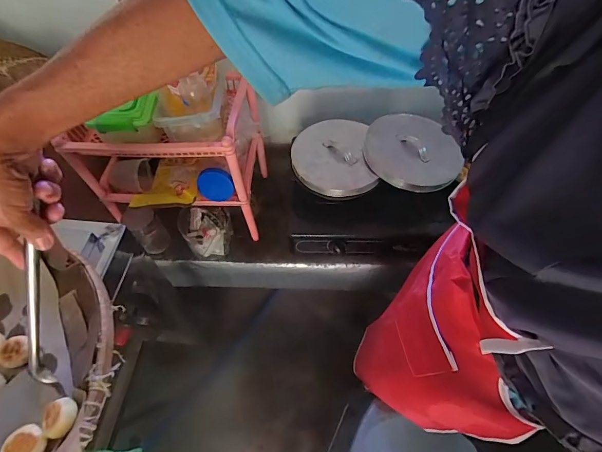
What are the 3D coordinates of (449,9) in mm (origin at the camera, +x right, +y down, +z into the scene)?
(96, -140, 225)

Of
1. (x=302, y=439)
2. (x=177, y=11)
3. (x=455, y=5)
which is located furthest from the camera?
(x=302, y=439)

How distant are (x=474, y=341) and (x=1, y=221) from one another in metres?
0.480

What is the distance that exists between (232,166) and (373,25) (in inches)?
21.45

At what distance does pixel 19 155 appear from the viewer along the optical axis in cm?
27.4

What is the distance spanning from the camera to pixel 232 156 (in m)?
0.738

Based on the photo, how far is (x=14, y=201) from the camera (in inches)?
11.23

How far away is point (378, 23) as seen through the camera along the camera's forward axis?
24.9 cm

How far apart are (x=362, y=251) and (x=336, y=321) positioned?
1.511ft

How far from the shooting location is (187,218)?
1.005m

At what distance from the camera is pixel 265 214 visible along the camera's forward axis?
1.052 meters

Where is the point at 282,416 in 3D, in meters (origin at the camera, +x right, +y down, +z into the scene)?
(-0.063, 0.636, 1.163)

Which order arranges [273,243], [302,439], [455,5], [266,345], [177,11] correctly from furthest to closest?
[266,345]
[302,439]
[273,243]
[177,11]
[455,5]

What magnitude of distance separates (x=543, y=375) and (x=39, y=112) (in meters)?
0.430

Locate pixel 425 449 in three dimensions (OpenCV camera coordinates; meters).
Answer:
(0.253, 0.454, 0.705)

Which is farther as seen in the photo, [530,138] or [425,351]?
[425,351]

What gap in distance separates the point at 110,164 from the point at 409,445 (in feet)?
3.100

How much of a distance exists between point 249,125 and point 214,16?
70.1 centimetres

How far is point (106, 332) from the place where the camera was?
45.2 centimetres

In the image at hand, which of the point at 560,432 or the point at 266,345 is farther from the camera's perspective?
the point at 266,345

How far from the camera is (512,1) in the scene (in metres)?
0.209

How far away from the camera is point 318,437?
44.11 inches

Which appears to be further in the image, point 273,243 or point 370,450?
point 273,243
